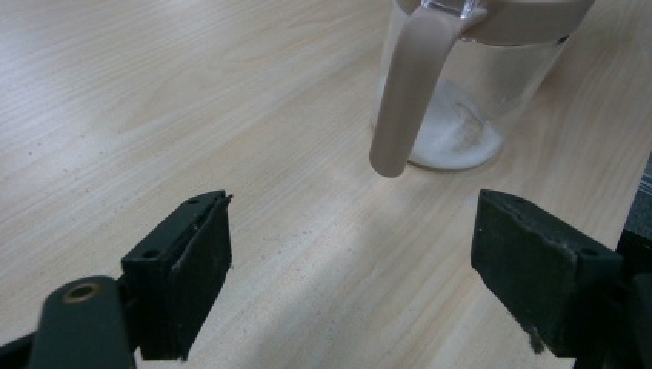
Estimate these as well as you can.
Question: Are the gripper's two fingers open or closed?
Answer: Open

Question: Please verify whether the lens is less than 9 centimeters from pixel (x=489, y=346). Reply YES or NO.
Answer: NO

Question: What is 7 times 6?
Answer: 42

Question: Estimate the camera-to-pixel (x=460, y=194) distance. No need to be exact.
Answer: about 18 centimeters

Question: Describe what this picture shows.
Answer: A clear pitcher with a beige handle and rim stands on a light wood-grain surface, with two black gripper fingers in the foreground.

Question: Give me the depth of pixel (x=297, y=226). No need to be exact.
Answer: about 16 centimeters

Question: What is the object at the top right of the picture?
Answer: A clear pitcher with a beige handle

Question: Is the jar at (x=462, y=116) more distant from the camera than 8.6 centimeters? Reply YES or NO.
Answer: YES

